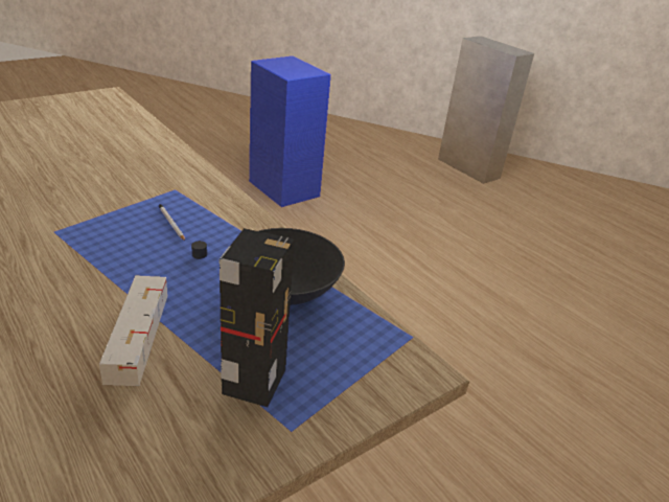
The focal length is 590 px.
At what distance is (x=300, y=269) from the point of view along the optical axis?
3.320 ft

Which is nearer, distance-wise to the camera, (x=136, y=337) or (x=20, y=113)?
(x=136, y=337)

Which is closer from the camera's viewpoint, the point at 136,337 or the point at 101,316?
the point at 136,337

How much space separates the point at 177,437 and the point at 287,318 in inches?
7.71

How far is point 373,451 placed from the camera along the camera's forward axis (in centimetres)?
183.0

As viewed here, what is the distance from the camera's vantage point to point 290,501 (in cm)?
165.9

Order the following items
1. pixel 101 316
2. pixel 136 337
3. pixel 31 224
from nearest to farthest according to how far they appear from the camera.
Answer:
pixel 136 337 < pixel 101 316 < pixel 31 224

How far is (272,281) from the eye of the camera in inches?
25.60

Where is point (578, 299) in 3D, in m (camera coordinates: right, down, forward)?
(1.058, 0.211, 2.604)

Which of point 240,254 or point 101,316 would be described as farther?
point 101,316

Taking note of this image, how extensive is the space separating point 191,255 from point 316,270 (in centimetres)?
22.0

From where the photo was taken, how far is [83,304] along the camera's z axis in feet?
2.93

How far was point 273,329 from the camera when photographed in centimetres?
69.7

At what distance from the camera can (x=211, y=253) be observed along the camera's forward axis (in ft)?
3.40

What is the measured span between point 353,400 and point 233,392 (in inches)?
6.23

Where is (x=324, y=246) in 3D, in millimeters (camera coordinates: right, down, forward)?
(-17, -8, 1005)

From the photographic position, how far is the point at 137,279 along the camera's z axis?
894 millimetres

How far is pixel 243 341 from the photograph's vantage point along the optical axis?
0.71m

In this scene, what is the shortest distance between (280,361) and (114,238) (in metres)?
0.45

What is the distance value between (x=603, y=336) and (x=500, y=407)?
666 mm

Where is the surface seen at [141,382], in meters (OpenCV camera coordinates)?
(-0.254, 0.173, 0.777)

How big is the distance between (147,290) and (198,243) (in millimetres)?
169

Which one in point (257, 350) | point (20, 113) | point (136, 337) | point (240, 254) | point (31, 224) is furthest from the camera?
point (20, 113)
